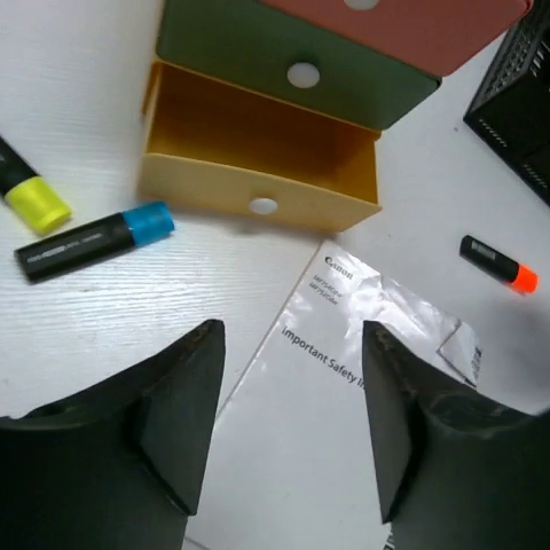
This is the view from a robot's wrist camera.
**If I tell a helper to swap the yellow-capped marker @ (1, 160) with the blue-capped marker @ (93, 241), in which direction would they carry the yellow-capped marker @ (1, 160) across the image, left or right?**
Right

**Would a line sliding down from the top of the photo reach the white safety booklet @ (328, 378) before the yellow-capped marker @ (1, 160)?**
No

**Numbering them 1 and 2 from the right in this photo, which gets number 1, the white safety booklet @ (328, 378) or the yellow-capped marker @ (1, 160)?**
The white safety booklet

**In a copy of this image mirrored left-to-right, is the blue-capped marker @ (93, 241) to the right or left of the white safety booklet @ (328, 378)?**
Right

